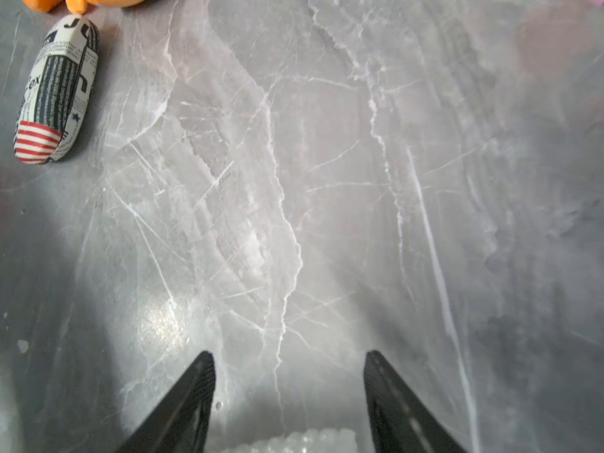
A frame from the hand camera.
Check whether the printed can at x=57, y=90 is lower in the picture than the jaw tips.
no
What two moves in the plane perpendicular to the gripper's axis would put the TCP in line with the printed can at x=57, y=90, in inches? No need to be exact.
9 to the left and 3 up
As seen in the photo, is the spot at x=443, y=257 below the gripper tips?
no
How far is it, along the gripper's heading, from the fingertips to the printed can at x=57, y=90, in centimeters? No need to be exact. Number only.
21
